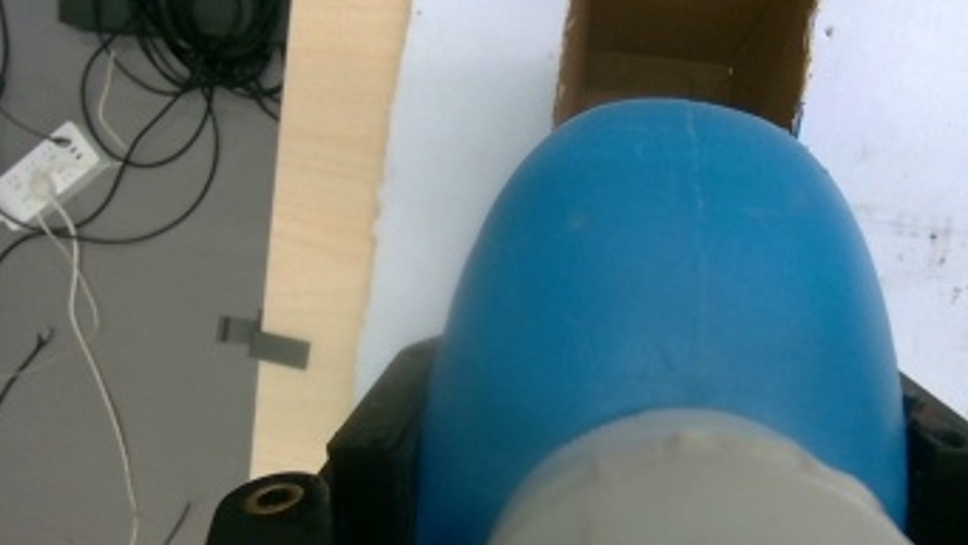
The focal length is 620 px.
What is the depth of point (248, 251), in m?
1.126
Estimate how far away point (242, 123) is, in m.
1.092
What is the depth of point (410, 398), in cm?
8.6
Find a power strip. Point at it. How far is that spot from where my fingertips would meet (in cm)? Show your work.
Where the fingertips would meet: at (623, 379), depth ≈ 11.4 cm
Power strip: at (35, 174), depth ≈ 112.7 cm
Forward = object depth - fingertip depth = 112.7 - 11.4 = 101.3 cm
Right of the fingertips ≈ -99.8 cm
Down from the fingertips ≈ -31.0 cm
Total distance = √(forward² + right² + down²) = √(101.3² + (-99.8)² + (-31.0)²) = 145.5 cm
